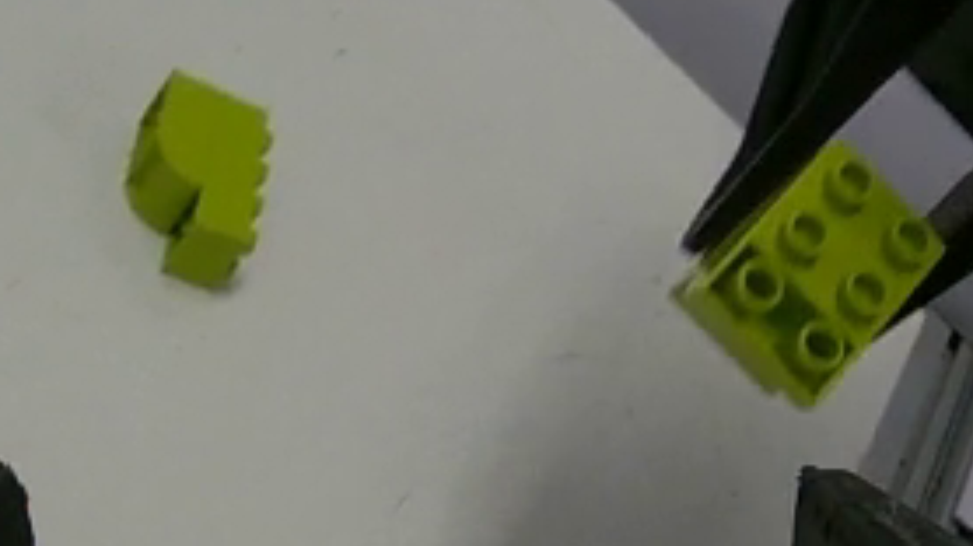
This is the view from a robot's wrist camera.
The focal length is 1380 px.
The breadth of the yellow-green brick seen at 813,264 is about 3.4 cm.
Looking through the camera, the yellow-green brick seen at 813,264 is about 27.1 cm away.
